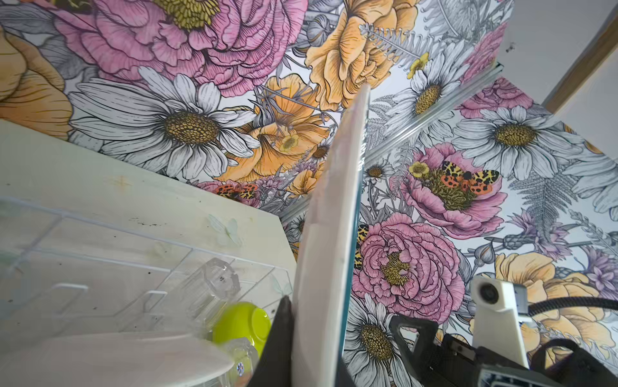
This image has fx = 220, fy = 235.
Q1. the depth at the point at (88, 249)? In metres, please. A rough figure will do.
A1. 0.30 metres

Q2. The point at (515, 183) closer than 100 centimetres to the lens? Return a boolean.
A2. true

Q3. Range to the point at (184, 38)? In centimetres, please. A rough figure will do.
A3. 34 centimetres

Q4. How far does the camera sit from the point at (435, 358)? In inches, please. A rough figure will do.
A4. 11 inches

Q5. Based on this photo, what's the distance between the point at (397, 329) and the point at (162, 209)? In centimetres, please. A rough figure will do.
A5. 45 centimetres

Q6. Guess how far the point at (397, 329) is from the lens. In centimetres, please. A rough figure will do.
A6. 26 centimetres

